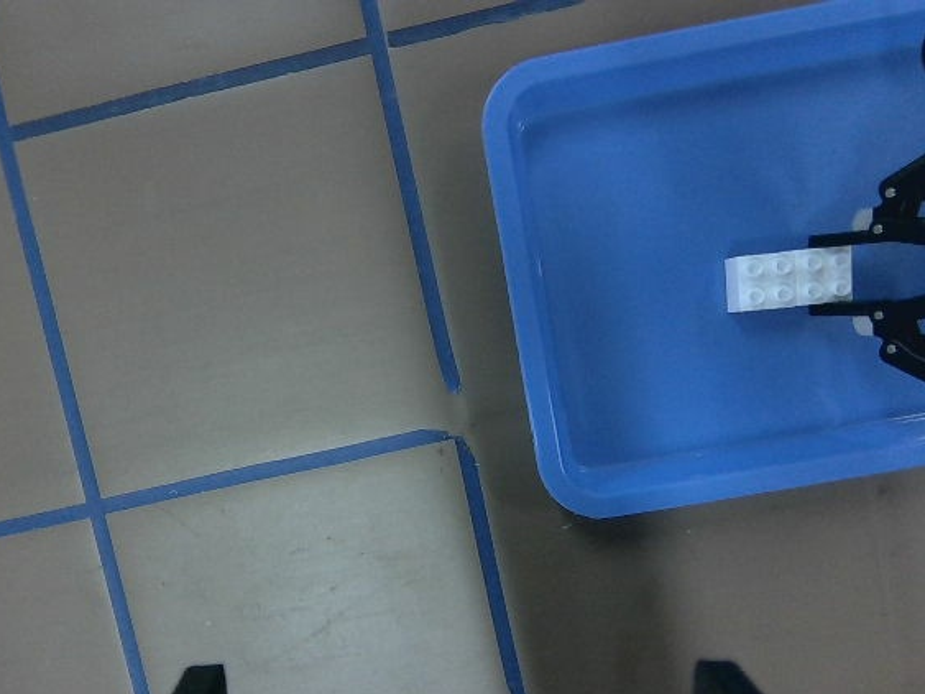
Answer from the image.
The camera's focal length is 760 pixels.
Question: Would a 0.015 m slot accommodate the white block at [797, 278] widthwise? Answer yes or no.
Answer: No.

